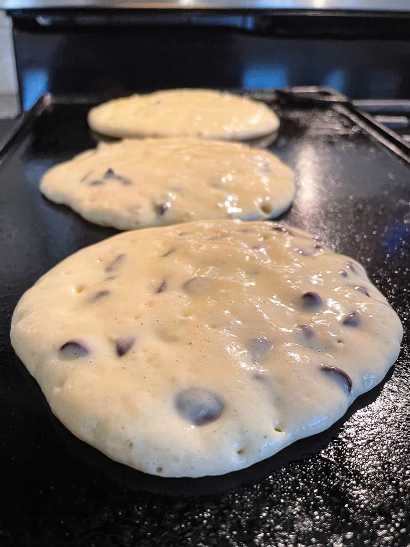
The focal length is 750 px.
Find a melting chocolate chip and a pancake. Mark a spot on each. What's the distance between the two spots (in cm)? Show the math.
Melting chocolate chip: pixel (199, 405), depth ≈ 20.7 cm
Pancake: pixel (205, 343), depth ≈ 22.2 cm
Difference in the image plane ≈ 1.6 cm
Depth difference = 22.2 − 20.7 = 1.5 cm
Straight-line distance = √(difference in the image plane² + depth difference²) = √(1.6² + 1.5²) = 2.2 cm
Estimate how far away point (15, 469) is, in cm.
20.5
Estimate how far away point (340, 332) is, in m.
0.230
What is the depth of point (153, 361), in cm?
21.7
